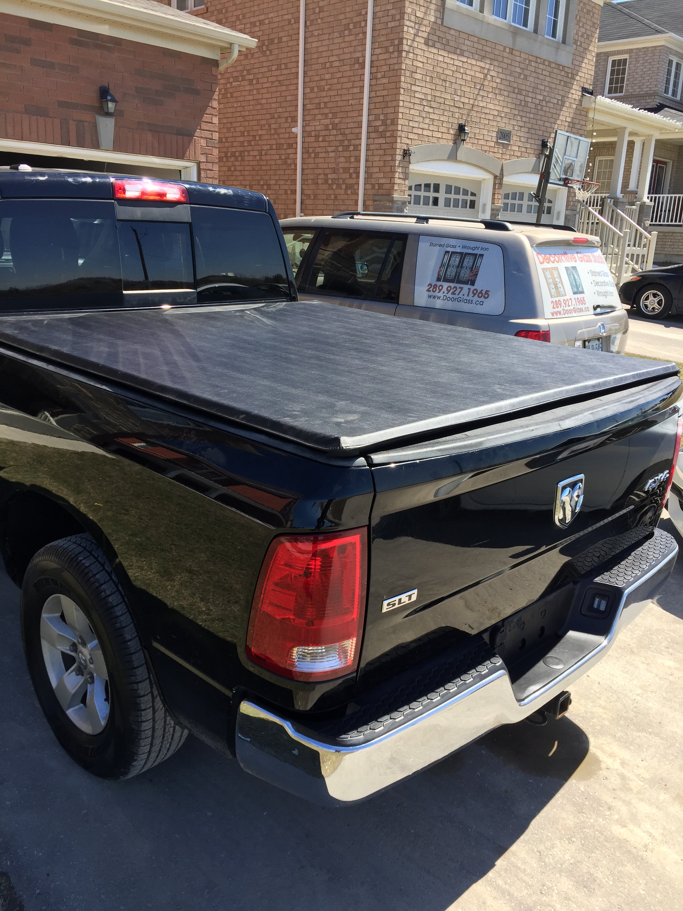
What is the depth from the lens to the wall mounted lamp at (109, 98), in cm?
894.5
